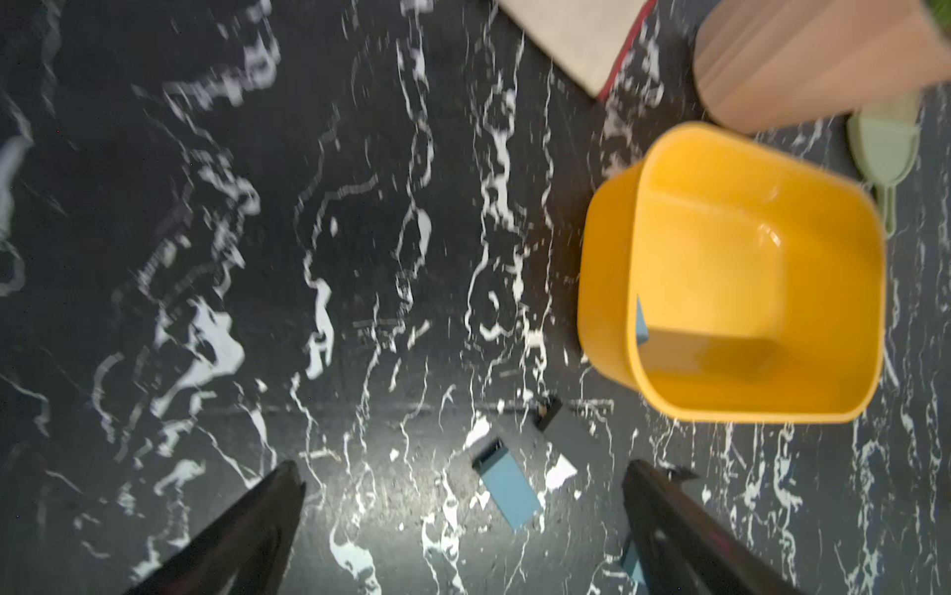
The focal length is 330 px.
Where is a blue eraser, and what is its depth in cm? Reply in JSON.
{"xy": [513, 494], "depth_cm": 21.7}
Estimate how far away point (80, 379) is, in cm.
15.9
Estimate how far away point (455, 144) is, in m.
0.22
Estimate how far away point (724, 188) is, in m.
0.26
